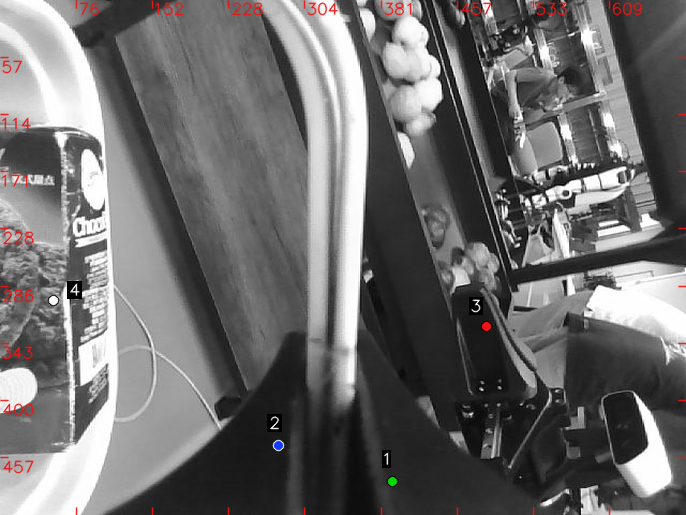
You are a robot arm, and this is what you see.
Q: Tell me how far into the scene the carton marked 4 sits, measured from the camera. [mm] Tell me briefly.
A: About 190 millimeters.
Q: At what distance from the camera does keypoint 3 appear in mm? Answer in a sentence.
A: The depth is 364 millimeters.
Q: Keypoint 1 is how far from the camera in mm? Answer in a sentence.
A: The camera is 64 millimeters from keypoint 1.
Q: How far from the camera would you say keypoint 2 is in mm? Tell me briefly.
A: Estimated at 72 millimeters.
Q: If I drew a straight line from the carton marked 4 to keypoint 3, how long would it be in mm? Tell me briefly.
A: 272 millimeters
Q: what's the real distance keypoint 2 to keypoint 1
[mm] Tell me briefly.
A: Close to 17 millimeters.
